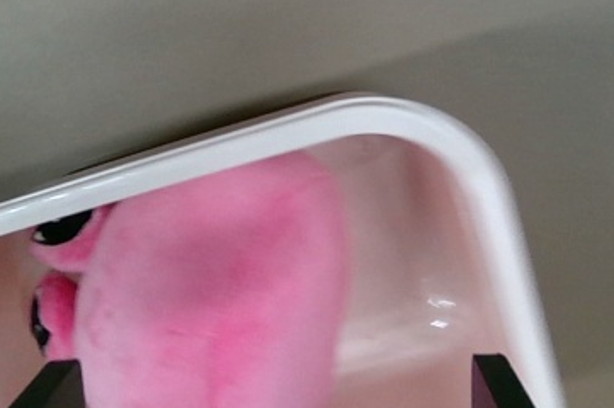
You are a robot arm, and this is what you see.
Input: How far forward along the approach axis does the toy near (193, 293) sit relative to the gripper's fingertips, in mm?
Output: 126
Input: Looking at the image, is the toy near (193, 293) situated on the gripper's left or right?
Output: left
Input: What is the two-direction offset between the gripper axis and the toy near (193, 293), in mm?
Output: 46 to the left; 28 down
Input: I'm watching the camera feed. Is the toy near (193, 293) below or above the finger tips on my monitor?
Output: above
